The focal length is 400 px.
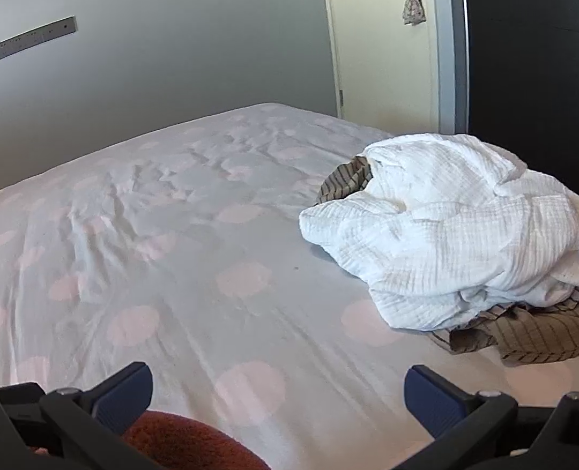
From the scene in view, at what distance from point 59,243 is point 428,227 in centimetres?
63.8

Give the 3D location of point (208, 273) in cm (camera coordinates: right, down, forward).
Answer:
(-10.9, 5.1, 53.6)

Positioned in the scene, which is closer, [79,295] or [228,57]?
[79,295]

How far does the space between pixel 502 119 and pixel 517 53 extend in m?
0.330

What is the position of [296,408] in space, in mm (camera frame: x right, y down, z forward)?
(6, 153, 334)

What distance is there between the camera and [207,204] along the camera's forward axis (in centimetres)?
72.7

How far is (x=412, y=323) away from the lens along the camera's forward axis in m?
0.394

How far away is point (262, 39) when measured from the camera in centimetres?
213.9

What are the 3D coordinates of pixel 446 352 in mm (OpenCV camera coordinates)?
(157, 114, 366)

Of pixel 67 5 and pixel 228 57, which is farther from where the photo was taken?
pixel 228 57

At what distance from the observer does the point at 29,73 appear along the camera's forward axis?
1.601 metres

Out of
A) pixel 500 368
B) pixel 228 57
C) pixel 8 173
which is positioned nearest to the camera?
pixel 500 368

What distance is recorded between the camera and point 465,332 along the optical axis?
1.231ft

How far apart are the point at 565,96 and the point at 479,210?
4.499ft

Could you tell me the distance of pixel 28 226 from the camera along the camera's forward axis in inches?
30.37

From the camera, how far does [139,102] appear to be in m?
1.951

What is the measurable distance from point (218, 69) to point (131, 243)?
1738mm

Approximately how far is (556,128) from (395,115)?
961 millimetres

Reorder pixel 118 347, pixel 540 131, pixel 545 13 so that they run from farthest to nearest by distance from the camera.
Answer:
1. pixel 540 131
2. pixel 545 13
3. pixel 118 347

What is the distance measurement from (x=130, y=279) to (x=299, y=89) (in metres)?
2.094

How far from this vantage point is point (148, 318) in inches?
18.39

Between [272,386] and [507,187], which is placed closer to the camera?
[272,386]

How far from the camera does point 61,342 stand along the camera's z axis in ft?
1.440
